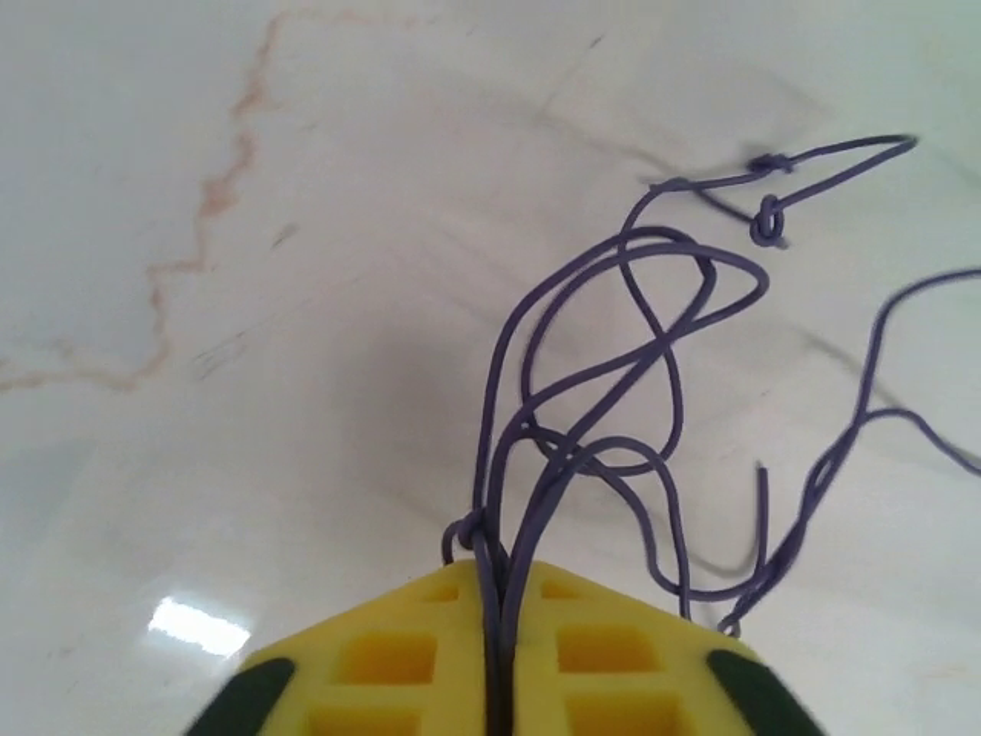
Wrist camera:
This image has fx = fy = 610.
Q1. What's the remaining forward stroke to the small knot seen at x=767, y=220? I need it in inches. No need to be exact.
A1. 3 inches

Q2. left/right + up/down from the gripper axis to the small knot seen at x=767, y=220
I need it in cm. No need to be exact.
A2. Right by 6 centimeters / up by 4 centimeters

